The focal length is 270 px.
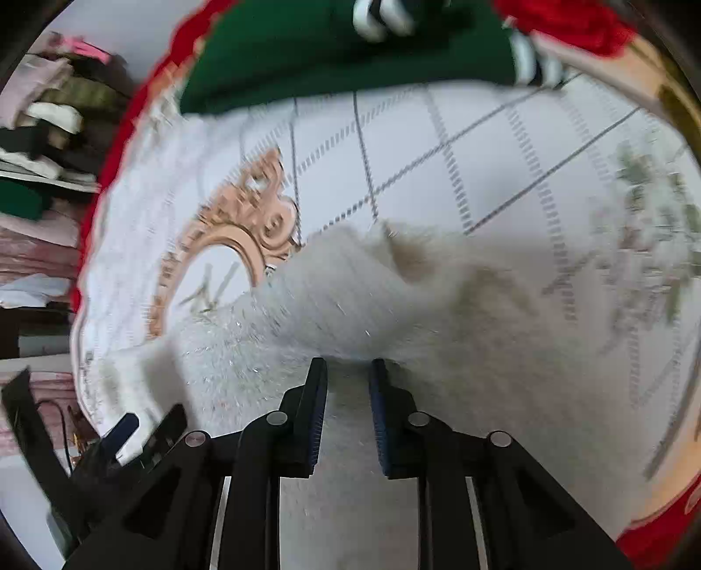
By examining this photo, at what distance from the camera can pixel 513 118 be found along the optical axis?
93mm

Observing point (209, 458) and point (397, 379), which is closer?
point (209, 458)

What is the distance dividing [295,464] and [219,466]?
24 millimetres

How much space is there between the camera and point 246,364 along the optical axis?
0.441ft

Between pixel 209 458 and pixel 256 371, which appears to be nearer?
pixel 209 458

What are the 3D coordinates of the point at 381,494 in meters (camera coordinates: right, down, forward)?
(0.017, 0.104, 0.113)

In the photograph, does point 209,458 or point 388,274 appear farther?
point 388,274

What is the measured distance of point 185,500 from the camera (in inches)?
1.65

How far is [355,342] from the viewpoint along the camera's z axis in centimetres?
11.7

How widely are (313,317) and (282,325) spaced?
18 millimetres

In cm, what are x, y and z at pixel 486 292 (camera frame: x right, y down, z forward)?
(5.6, -0.2, 9.9)

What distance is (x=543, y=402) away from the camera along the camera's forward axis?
0.283 feet

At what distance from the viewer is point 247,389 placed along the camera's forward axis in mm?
133

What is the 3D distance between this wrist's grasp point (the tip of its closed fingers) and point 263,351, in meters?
0.046

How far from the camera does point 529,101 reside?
0.089 meters

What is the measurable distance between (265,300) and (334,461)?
0.302 ft

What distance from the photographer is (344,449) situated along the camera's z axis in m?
0.121

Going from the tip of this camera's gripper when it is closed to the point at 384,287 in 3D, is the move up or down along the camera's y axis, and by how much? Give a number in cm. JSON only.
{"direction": "up", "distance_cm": 4.0}

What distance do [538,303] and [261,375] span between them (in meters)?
0.135

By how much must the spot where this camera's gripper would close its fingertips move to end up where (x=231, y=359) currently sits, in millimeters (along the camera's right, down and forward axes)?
(-69, -1, 10)

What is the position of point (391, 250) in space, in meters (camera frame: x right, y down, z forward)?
(0.018, -0.020, 0.112)

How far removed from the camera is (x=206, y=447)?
0.202ft

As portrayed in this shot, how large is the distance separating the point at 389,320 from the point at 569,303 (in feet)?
0.265

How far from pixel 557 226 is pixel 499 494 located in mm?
106

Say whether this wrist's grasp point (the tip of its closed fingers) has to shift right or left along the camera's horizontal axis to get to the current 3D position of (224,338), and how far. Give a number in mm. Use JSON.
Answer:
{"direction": "left", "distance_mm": 74}
